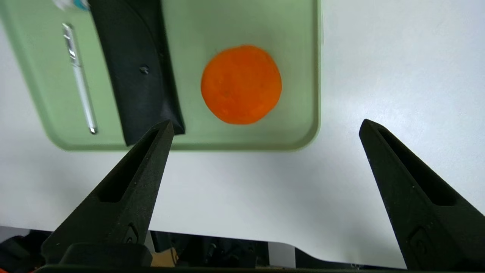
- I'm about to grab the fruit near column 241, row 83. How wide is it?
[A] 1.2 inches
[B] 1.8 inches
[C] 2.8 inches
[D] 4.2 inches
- C
